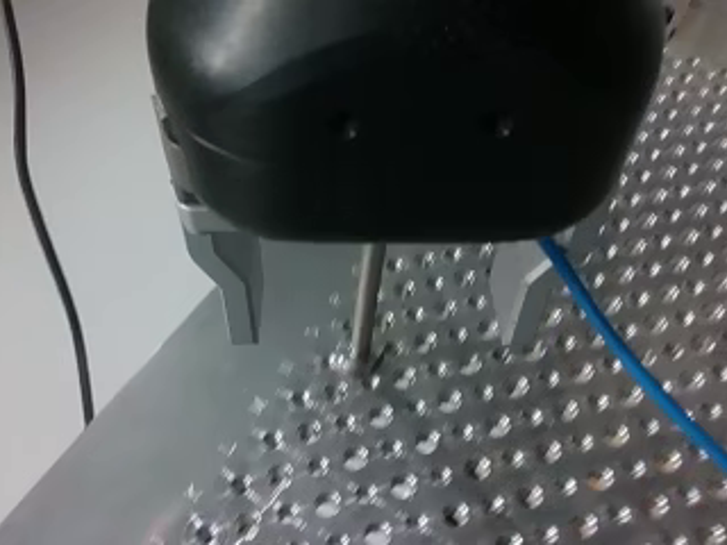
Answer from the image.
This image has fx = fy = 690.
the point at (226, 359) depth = 0.277 metres
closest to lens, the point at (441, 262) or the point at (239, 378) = the point at (239, 378)
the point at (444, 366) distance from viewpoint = 0.283 metres
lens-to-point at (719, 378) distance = 0.289 metres
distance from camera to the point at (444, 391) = 0.274 metres
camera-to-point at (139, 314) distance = 0.306 metres
